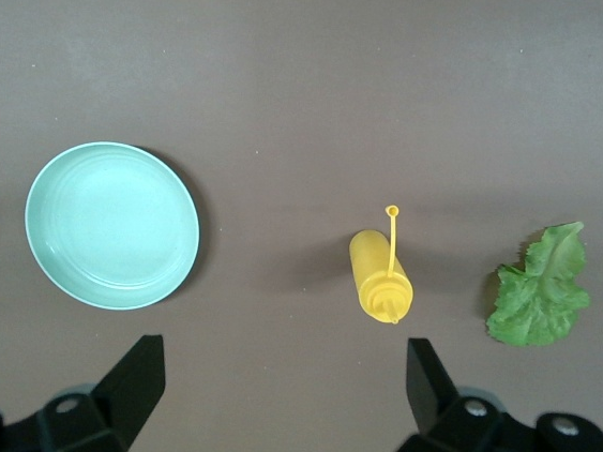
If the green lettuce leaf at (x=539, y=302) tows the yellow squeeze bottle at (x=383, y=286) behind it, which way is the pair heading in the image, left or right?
Right.

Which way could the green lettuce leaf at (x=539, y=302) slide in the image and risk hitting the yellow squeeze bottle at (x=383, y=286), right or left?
Left.

